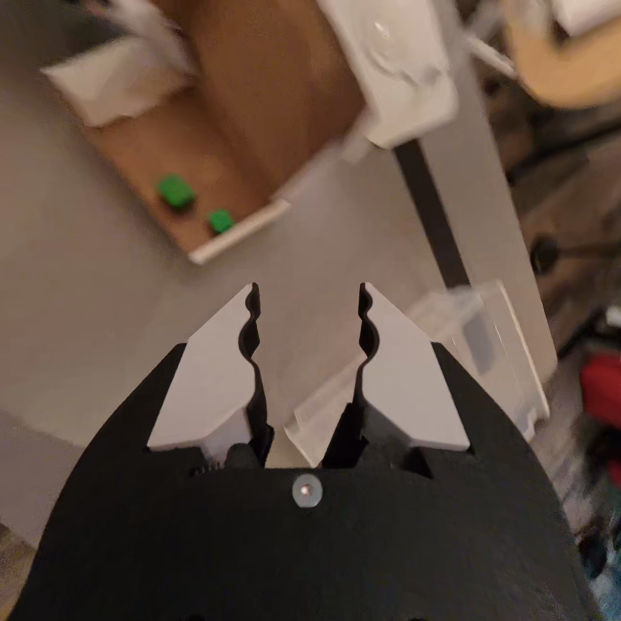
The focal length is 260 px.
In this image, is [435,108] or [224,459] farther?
[435,108]

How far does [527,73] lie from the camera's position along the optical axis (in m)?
0.205

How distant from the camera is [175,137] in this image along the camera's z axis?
258 millimetres

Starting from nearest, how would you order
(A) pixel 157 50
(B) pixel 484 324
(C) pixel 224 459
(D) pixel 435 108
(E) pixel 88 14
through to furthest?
(C) pixel 224 459
(A) pixel 157 50
(E) pixel 88 14
(D) pixel 435 108
(B) pixel 484 324

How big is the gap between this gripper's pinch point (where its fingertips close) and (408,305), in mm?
272

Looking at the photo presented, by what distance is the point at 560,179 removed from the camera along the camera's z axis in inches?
64.60

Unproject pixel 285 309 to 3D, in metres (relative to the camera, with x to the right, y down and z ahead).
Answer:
(-0.031, -0.001, 0.318)

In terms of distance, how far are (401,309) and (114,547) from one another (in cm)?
37.6

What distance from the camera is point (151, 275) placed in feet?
0.867

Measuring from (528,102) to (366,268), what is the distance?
1.962 meters

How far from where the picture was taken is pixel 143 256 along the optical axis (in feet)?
0.854

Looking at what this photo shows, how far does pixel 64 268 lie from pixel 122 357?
96 mm

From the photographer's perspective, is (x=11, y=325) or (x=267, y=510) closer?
(x=267, y=510)

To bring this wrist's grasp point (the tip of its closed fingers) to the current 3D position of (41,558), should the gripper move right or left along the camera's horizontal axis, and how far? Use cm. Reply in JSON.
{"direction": "left", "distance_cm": 4.6}

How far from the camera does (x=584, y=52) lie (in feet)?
0.625

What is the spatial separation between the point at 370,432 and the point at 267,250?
0.261 m

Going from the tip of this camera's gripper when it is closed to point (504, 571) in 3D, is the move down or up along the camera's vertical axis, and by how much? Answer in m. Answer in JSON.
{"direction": "down", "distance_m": 0.055}

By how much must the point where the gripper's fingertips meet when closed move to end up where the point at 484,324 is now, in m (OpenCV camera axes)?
(0.293, 0.039, 0.288)

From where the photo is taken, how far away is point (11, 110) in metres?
0.216

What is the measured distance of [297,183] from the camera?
0.236m

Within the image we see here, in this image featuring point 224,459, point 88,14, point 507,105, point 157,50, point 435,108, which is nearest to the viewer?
point 224,459

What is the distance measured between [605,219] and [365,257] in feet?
8.551

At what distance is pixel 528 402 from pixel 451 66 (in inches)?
17.58

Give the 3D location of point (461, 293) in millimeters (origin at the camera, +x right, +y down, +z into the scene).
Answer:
(195, -21, 336)

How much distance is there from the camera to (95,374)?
0.256 meters

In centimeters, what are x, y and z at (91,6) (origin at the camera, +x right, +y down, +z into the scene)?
(-15.6, -21.6, 18.6)

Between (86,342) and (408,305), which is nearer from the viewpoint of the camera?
(86,342)
